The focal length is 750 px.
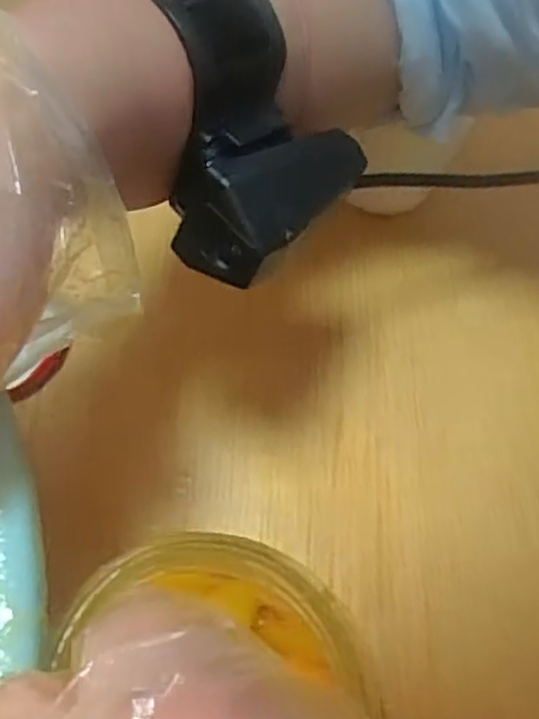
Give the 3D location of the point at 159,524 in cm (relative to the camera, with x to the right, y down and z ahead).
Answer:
(-4.3, 6.3, 29.2)

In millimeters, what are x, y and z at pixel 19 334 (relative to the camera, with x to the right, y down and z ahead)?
(-51, -5, 149)

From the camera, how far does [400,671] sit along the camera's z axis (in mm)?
284

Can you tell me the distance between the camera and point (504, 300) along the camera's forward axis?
0.358m

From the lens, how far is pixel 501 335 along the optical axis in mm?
347

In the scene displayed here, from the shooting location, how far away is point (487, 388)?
13.06 inches

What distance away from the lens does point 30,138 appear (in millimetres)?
158

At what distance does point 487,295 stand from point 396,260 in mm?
44

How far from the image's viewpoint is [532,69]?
260mm

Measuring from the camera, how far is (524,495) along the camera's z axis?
308mm

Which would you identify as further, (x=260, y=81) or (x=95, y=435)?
(x=95, y=435)

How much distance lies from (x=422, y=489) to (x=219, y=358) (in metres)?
0.095

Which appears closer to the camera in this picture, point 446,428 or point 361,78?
point 361,78

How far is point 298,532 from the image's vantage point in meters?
0.298

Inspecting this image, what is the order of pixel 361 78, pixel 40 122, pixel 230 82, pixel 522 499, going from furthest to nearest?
1. pixel 522 499
2. pixel 361 78
3. pixel 230 82
4. pixel 40 122

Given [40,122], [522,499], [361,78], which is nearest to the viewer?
[40,122]

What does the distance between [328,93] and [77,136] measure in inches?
5.02

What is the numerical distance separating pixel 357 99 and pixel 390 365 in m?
0.113

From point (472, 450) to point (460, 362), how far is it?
3.9cm

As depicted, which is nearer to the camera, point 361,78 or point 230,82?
point 230,82

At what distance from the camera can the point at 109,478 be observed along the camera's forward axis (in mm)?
294

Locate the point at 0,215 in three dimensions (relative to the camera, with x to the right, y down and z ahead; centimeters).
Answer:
(-5.5, -3.0, 14.7)

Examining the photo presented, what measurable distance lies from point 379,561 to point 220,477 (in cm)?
6.6
